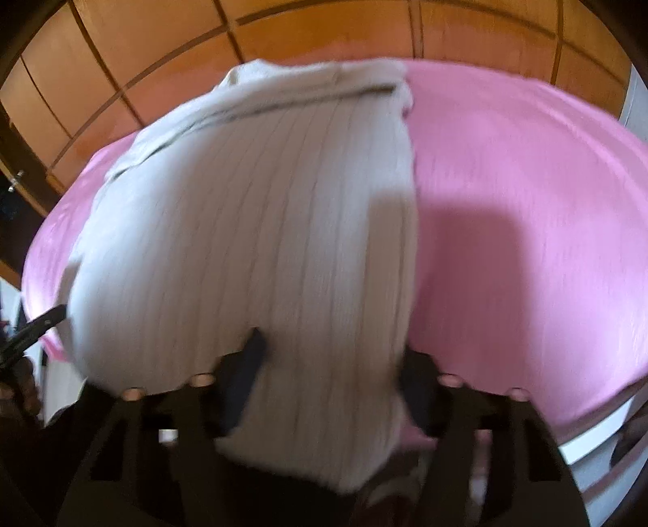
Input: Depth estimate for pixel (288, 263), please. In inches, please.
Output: 5.2 in
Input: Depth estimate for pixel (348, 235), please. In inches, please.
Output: 5.1 in
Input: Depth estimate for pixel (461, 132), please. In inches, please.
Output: 7.1 in
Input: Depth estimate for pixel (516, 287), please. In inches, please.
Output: 4.3 in
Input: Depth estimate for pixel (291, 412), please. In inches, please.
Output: 4.2 in
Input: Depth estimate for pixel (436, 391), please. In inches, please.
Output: 2.8 in
